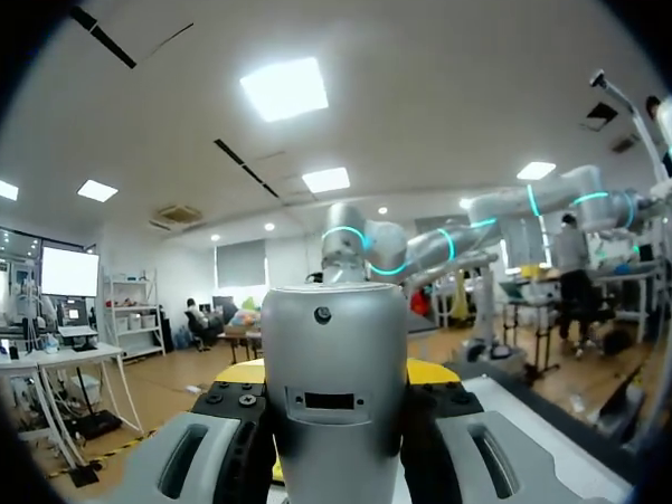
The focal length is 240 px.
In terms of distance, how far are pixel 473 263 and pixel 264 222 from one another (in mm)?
3787

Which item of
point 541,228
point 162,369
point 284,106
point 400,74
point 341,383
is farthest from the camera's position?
point 541,228

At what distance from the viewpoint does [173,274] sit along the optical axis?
4.45m

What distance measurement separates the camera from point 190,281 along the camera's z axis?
4883 mm

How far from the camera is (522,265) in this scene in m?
3.86

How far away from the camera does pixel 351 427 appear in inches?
2.44

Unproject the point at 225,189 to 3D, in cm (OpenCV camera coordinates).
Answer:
(-161.3, -92.0, 310.9)

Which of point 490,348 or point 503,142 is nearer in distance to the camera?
point 490,348

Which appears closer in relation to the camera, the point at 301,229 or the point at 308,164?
the point at 308,164

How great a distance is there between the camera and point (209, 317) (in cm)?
466.9

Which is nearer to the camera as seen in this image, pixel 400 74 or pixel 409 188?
pixel 400 74

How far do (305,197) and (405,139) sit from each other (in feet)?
6.58

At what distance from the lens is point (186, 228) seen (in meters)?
4.29

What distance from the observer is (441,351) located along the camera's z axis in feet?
9.20

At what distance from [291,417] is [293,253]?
5.15 meters

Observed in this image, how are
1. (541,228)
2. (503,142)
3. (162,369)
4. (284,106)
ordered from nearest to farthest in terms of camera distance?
(284,106) < (503,142) < (162,369) < (541,228)

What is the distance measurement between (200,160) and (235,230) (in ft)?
8.15

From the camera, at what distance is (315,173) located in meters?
3.07

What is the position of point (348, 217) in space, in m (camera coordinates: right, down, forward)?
(0.030, -0.084, 0.571)

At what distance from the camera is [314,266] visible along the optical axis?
5.09 m

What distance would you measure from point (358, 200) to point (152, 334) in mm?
4867

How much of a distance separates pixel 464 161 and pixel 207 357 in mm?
5370

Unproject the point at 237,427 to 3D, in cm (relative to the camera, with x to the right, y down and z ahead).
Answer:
(-2.9, 5.0, 5.0)
